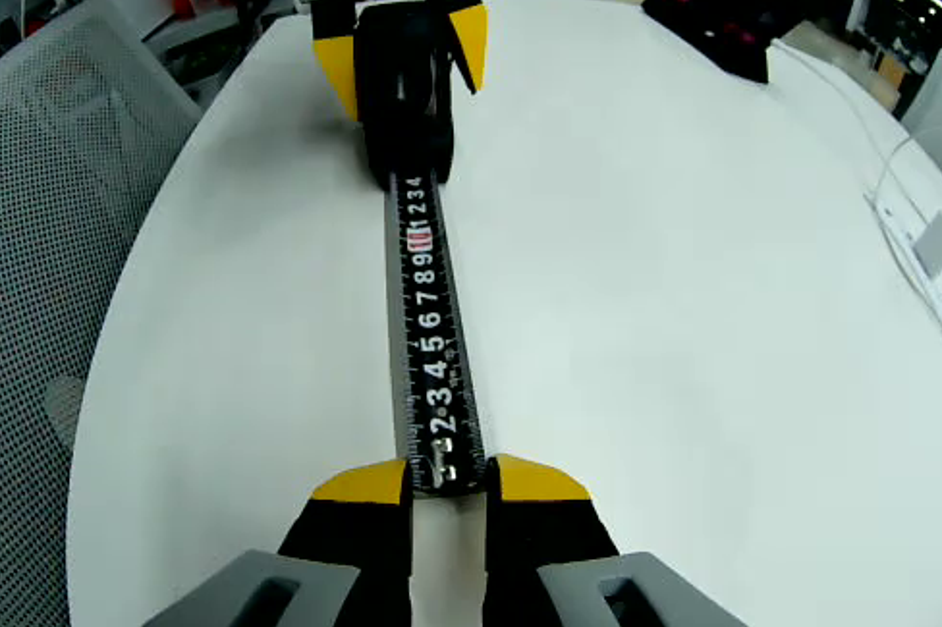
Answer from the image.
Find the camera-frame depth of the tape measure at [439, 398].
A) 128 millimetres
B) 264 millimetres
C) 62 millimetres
A

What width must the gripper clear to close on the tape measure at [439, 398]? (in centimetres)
2.2 centimetres

